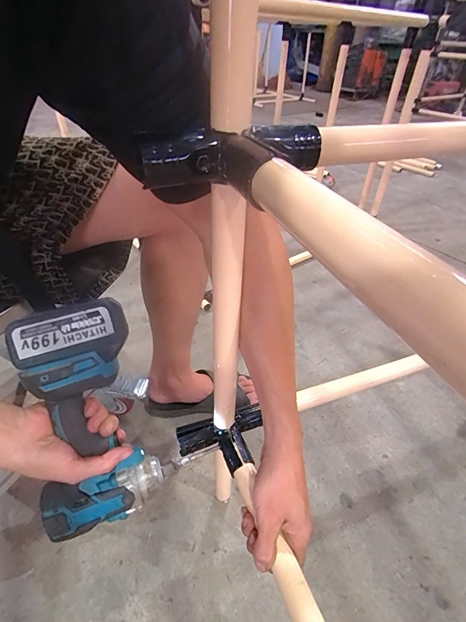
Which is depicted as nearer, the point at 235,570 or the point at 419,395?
the point at 235,570

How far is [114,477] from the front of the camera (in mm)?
377

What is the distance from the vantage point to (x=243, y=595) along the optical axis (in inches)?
19.20

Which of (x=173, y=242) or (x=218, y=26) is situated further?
(x=173, y=242)

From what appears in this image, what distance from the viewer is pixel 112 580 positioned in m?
0.496

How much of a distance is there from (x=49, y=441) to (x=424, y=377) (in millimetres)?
806

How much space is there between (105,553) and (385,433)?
561mm

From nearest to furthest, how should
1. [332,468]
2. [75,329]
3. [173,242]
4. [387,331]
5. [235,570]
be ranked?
[75,329] < [173,242] < [235,570] < [332,468] < [387,331]

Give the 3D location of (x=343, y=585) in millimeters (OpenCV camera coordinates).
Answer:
(166, 411, 501)

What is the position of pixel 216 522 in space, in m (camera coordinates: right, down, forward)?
(-0.028, 0.354, 0.561)

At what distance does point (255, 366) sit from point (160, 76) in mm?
256

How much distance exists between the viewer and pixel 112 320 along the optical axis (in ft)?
1.152

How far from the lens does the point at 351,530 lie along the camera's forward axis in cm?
56.1

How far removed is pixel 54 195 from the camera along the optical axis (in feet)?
1.220

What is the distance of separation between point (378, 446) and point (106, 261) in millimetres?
623

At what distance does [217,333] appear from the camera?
0.342 meters

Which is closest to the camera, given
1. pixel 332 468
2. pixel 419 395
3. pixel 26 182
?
pixel 26 182

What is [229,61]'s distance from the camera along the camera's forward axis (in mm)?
202

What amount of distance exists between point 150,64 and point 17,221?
25.8 cm

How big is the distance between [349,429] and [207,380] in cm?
31.6

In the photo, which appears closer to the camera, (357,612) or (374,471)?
(357,612)

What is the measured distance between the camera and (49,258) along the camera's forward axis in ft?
1.305

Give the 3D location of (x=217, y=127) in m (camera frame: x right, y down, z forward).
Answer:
(-0.010, -0.123, 0.225)
